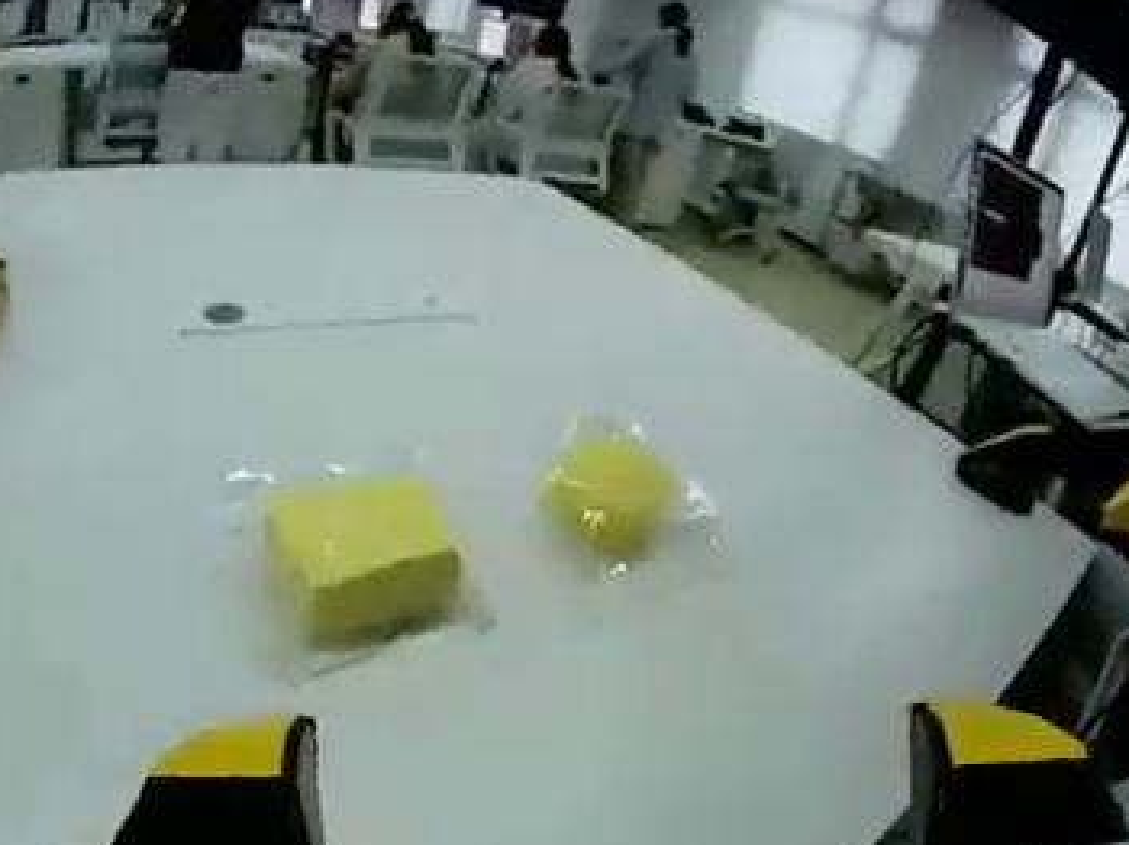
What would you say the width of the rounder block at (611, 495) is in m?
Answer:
approx. 0.075 m
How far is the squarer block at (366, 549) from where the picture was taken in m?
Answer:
approx. 0.310 m
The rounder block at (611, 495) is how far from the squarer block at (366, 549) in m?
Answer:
approx. 0.159 m
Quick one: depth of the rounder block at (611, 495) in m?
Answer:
approx. 0.416 m
